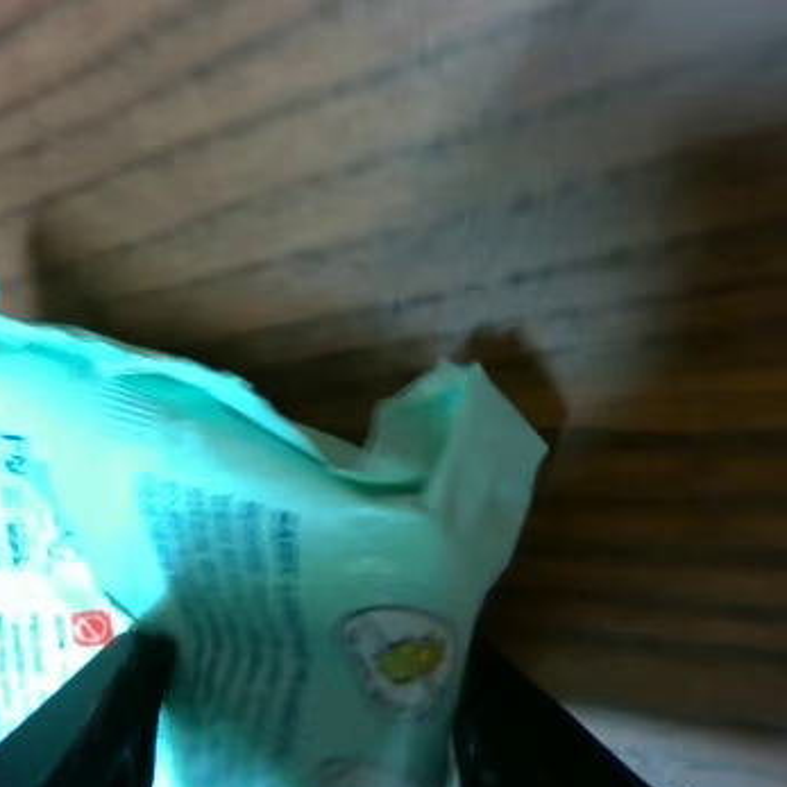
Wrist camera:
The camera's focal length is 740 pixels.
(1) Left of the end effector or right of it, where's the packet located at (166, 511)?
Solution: left
